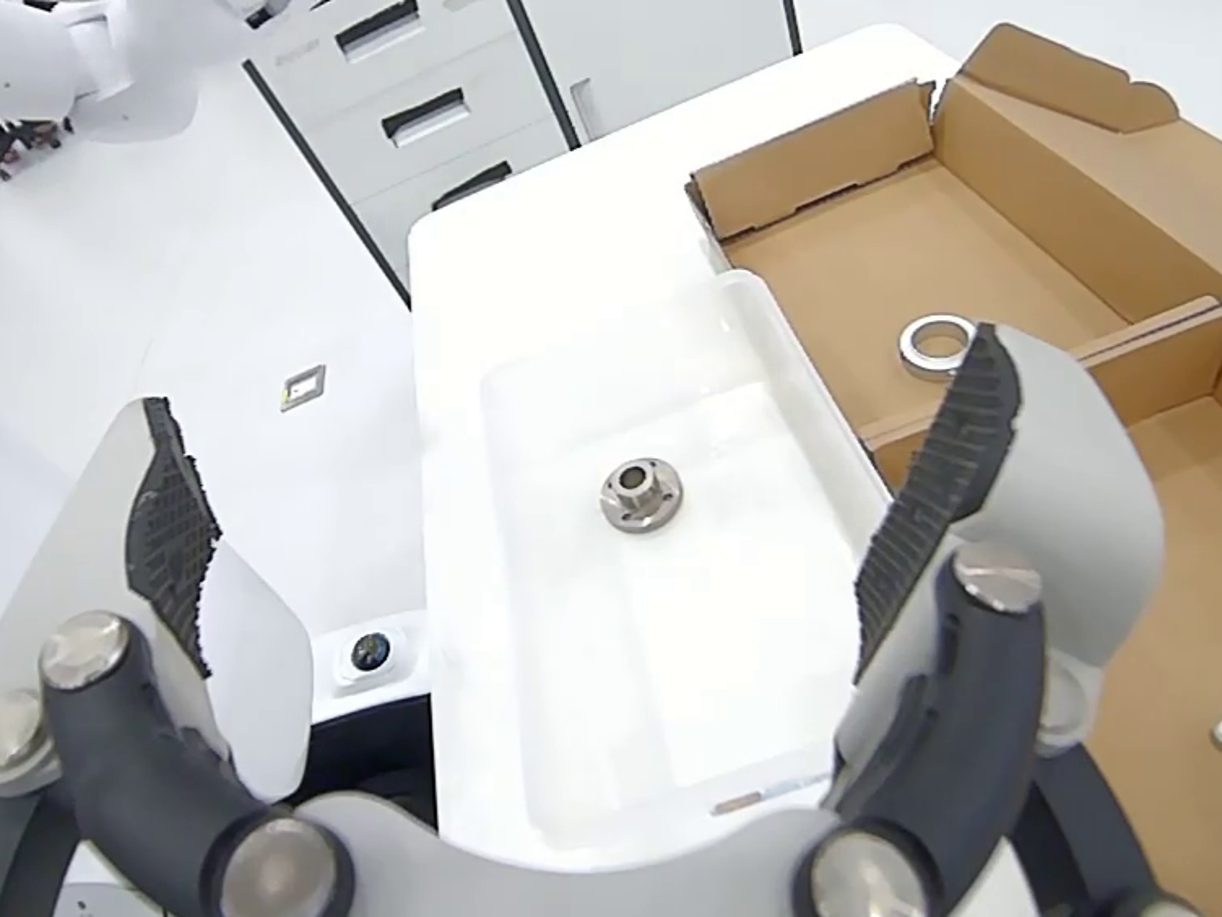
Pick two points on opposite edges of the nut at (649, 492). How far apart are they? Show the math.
Actual size: about 5.3 cm
Endpoints: (603, 508), (679, 483)
Apparent size = sqrt((679 - 603)^2 + (508 - 483)^2) = 80 px
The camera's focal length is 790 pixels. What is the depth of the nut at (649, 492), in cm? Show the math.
Distance = focal length * actual size / apparent size = 790 * 5.3 / 80 = 52.3 cm
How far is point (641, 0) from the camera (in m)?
1.077
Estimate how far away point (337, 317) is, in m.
2.120
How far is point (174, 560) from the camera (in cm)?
9.9
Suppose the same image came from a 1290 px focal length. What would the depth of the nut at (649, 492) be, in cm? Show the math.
Distance = focal length * actual size / apparent size = 1290 * 5.3 / 80 = 85.5 cm
